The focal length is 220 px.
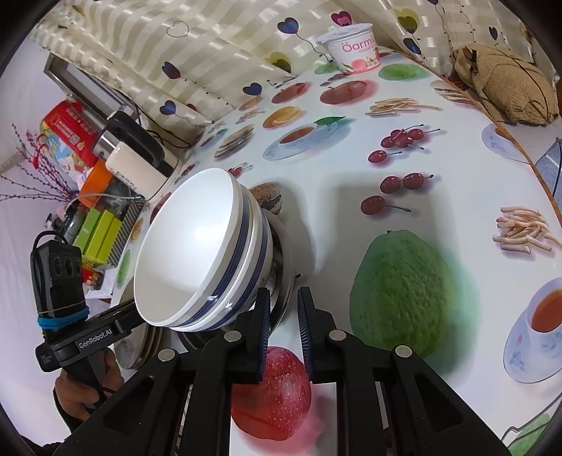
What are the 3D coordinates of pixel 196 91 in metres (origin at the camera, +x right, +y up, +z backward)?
(-0.233, 0.405, -0.462)

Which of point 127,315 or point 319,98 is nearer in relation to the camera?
point 127,315

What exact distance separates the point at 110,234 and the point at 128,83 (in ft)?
1.44

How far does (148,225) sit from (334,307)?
456 mm

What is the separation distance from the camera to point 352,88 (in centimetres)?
27.2

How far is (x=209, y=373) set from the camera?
5.5 cm

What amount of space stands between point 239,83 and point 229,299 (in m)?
0.55

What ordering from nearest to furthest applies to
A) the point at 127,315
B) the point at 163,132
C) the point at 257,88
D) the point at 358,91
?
the point at 127,315 → the point at 358,91 → the point at 257,88 → the point at 163,132

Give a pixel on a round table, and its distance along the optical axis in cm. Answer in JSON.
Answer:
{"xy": [351, 196], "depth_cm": 18.0}

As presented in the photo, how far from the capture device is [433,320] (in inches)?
3.98

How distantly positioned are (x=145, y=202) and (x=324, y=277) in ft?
2.16

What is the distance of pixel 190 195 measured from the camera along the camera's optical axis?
15.6 cm

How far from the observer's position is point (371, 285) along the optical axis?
0.14 m

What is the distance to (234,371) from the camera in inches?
2.42

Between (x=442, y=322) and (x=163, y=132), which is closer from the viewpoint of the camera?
(x=442, y=322)

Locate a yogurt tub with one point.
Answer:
(353, 47)

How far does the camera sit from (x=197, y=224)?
16.5 cm

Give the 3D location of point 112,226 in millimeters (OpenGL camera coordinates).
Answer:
(-513, 35, -511)

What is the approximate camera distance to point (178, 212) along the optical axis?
0.16 m
